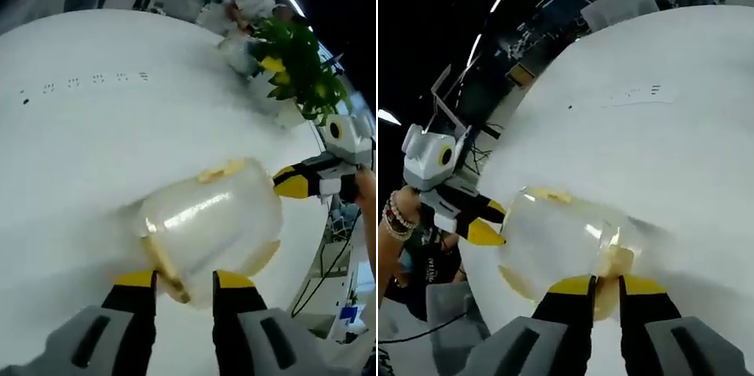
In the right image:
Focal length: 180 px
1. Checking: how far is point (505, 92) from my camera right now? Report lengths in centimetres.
Approximately 463.0 centimetres
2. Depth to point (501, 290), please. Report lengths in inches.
Approximately 13.2 inches
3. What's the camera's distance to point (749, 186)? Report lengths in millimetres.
Approximately 110 millimetres
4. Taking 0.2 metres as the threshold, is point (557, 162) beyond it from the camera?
Yes
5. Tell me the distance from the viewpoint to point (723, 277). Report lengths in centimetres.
Approximately 10.2 centimetres
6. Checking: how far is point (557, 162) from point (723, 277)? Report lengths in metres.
Approximately 0.314 metres
